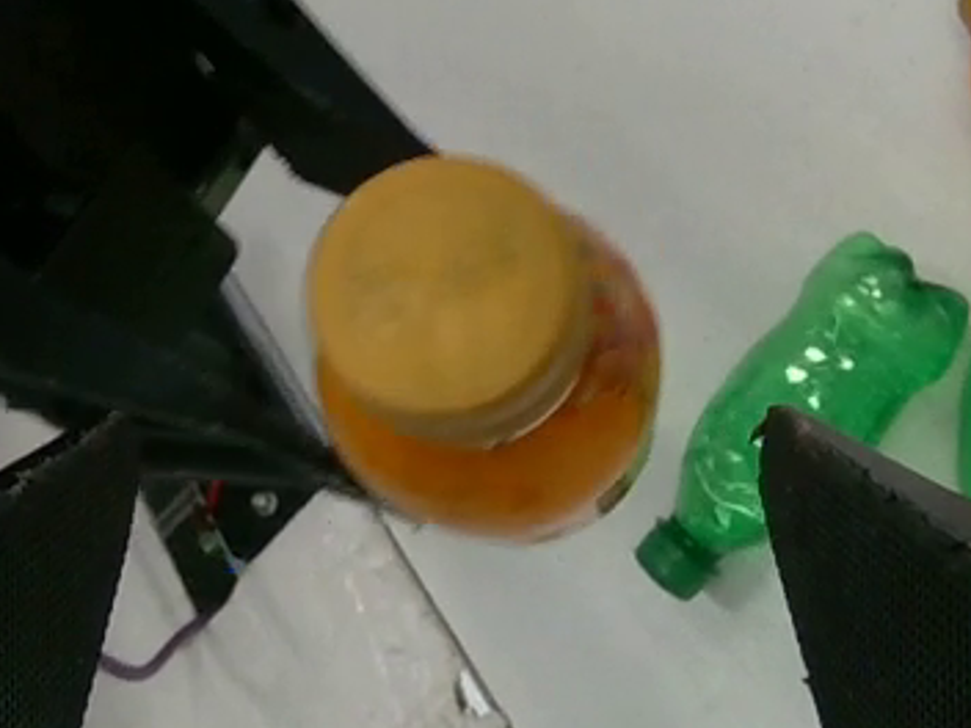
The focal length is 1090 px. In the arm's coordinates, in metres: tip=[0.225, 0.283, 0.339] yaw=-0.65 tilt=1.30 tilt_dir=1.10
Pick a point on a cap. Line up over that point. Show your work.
Cap: pixel (448, 299)
Spot straight below the gripper: (450, 407)
Error right in the picture ≈ 0.004 m
Error up in the picture ≈ 0.013 m
Picture right, in the arm's axes = (cos(yaw), sin(yaw)) = (cos(-0.65), sin(-0.65)) = (0.796, -0.605)
Picture up, in the arm's axes = (-sin(yaw), cos(yaw)) = (0.605, 0.796)
Move = error right × picture right + error up × picture up = 0.004 × (0.796, -0.605) + 0.013 × (0.605, 0.796) = (0.011, 0.008) m
Goal = tip + move = (0.225, 0.283) + (0.011, 0.008) = (0.236, 0.291) m
Length of the move = √(0.011² + 0.008²) = 0.014 m
Lined up already (within 0.02 m)? 0.014 < 0.02, so yes
